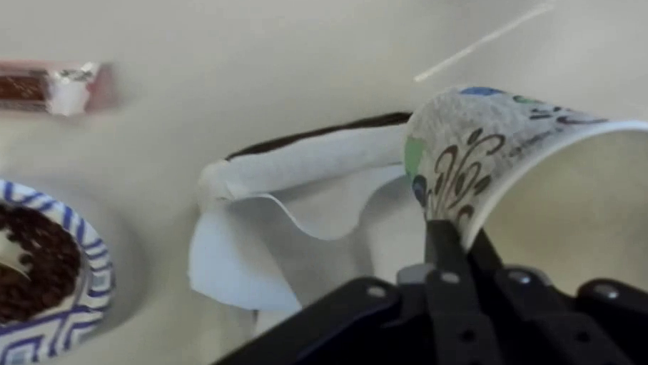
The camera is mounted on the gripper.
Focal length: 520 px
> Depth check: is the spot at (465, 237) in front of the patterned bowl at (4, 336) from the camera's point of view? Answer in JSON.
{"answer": true}
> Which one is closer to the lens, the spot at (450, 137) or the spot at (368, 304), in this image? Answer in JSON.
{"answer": "spot at (368, 304)"}
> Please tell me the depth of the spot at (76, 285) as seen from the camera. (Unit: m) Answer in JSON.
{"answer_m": 0.40}
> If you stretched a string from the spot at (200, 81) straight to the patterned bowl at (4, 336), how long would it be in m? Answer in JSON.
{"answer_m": 0.24}
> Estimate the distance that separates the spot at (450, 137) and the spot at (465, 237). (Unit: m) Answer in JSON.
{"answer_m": 0.06}
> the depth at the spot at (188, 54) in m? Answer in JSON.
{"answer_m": 0.36}
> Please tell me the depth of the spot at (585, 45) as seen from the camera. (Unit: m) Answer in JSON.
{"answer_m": 0.41}
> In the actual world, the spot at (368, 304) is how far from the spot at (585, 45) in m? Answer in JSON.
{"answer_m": 0.38}
